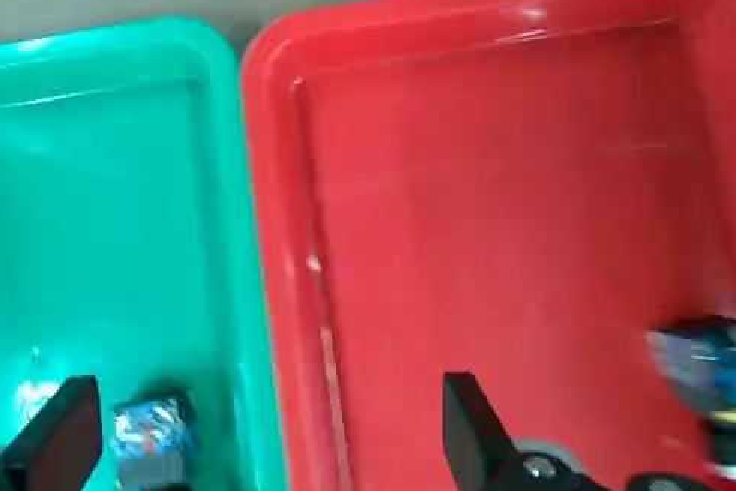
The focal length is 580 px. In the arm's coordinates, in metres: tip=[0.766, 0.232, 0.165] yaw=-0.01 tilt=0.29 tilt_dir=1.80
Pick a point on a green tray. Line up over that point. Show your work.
Green tray: at (41, 219)
Going straight down, the gripper lands at: (312, 327)
Gap right in the image ≈ -0.153 m
Gap up in the image ≈ 0.058 m
Image right, in the arm's axes = (cos(yaw), sin(yaw)) = (cos(-0.01), sin(-0.01)) = (1.000, -0.010)
Image up, in the arm's axes = (-sin(yaw), cos(yaw)) = (0.010, 1.000)
Move = gap right × image right + gap up × image up = -0.153 × (1.000, -0.010) + 0.058 × (0.010, 1.000) = (-0.152, 0.060) m
Goal = tip + move = (0.766, 0.232) + (-0.152, 0.060) = (0.614, 0.292) m
Length of the move = √((-0.152)² + 0.060²) = 0.163 m
Lined up before moving (within 0.02 m)? 0.163 ≥ 0.02, so no
